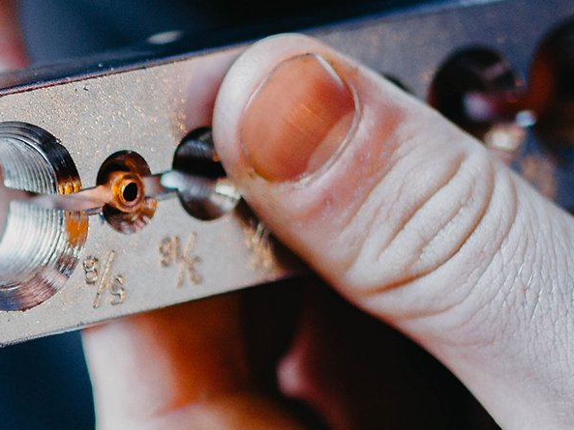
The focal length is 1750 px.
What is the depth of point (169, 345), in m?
0.235
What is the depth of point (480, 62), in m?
0.226
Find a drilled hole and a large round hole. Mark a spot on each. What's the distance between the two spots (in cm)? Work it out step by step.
Drilled hole: pixel (126, 191), depth ≈ 19.0 cm
Large round hole: pixel (26, 219), depth ≈ 19.8 cm
Offset in the image plane ≈ 1.2 cm
Depth offset = 19.8 − 19.0 = 0.8 cm
Total distance = √(offset in the image plane² + depth offset²) = √(1.2² + 0.8²) = 1.4 cm
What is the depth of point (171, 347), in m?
0.236
